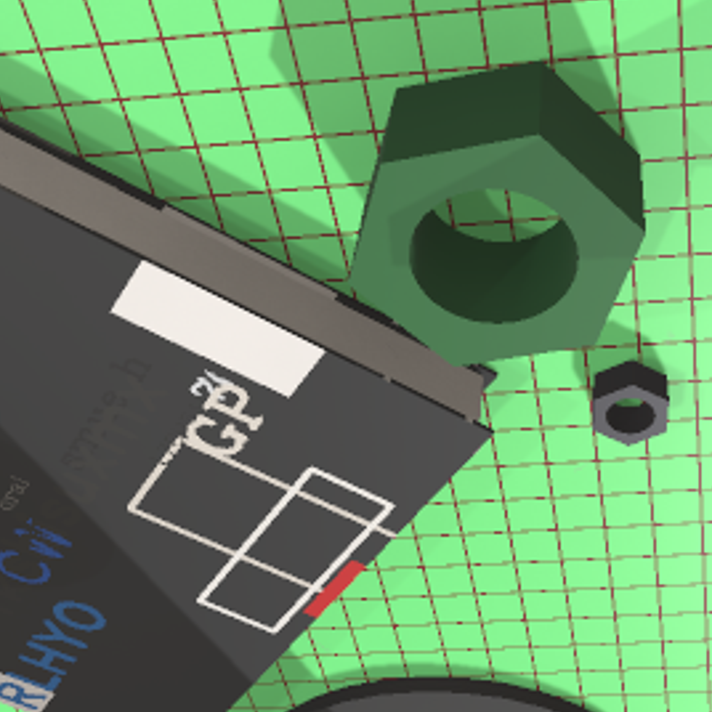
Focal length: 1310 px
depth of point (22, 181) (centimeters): 20.2
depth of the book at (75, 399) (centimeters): 22.5
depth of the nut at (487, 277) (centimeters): 20.3
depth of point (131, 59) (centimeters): 19.7
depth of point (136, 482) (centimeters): 23.7
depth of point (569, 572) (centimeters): 26.4
